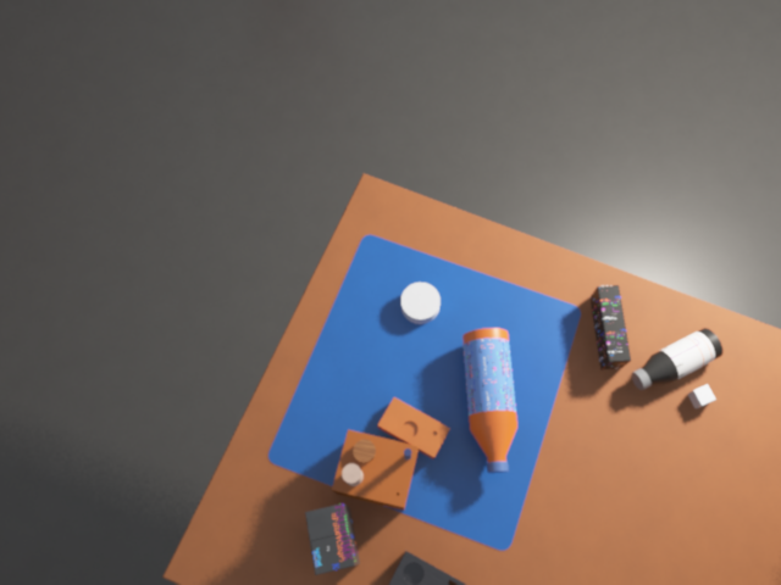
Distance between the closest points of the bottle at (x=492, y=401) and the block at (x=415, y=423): 1.1 inches
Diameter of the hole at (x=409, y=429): 0.9 inches
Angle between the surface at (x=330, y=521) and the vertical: 90 degrees
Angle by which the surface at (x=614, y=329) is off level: 0 degrees
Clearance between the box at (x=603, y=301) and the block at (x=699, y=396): 4.1 inches
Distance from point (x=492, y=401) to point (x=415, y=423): 4.7 inches
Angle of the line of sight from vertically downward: 20 degrees
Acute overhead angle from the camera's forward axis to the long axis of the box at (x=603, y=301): 0 degrees
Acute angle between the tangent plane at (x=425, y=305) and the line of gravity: 90 degrees
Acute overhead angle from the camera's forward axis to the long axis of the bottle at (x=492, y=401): 1 degree
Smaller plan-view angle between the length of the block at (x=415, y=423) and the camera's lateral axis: 30 degrees
